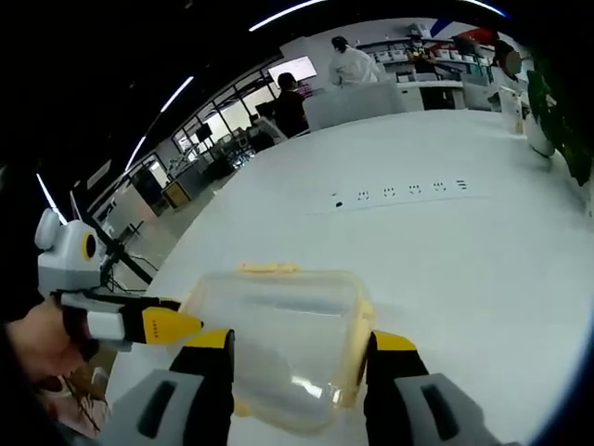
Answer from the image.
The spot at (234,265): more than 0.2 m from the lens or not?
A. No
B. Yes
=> B. Yes
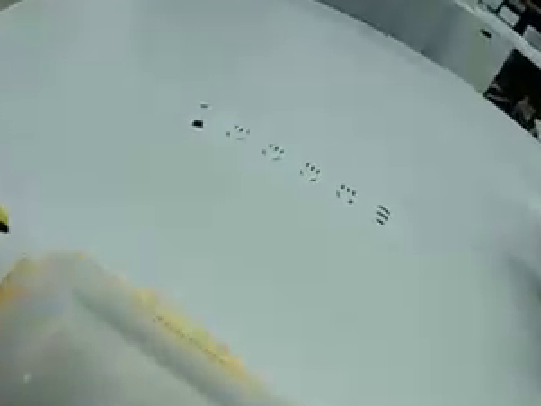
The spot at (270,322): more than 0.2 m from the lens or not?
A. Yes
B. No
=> A. Yes
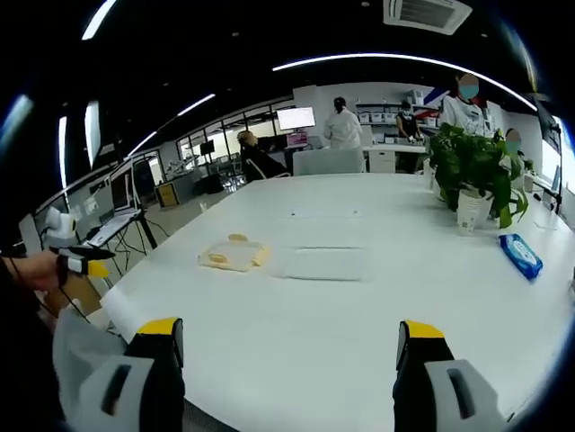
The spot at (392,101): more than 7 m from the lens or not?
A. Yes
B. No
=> B. No
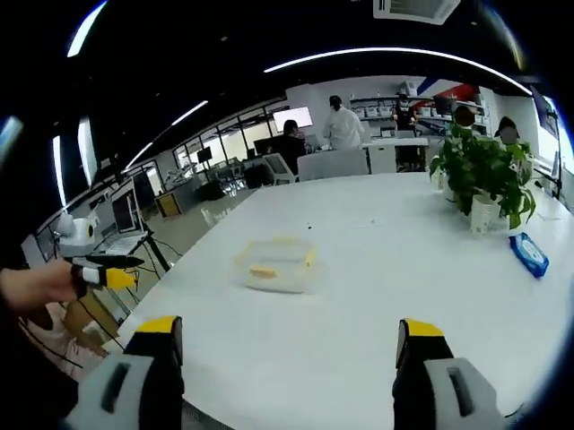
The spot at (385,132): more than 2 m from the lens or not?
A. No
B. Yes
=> B. Yes
